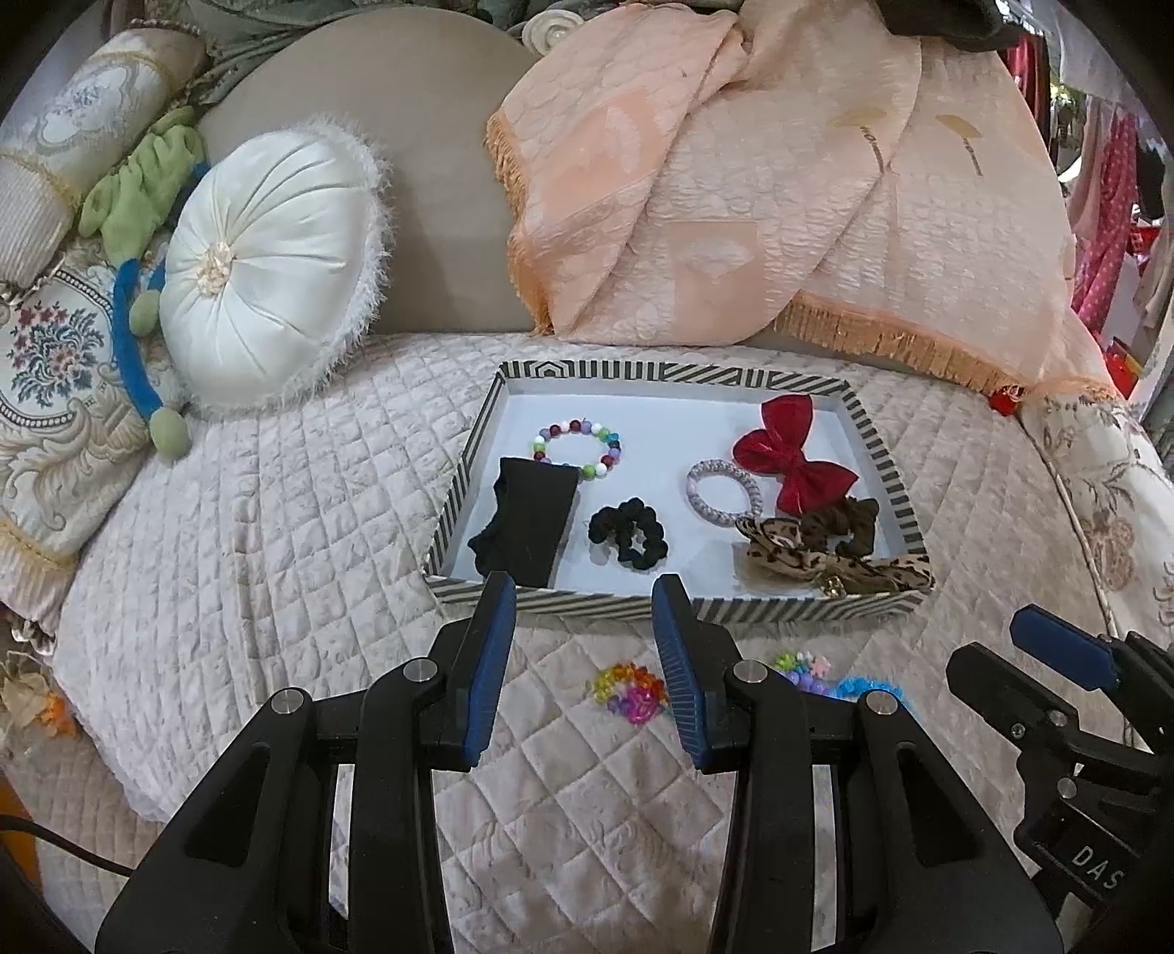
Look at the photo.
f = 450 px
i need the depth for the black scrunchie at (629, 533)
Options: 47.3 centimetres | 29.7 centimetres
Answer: 29.7 centimetres
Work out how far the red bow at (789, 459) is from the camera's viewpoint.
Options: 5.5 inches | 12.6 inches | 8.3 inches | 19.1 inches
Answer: 12.6 inches
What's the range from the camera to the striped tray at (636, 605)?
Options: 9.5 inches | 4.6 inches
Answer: 9.5 inches
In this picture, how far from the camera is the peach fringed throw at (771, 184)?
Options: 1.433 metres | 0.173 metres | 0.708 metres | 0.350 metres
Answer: 0.350 metres
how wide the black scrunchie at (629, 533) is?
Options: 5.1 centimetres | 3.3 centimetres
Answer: 5.1 centimetres
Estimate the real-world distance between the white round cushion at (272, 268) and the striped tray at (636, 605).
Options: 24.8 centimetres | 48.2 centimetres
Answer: 48.2 centimetres
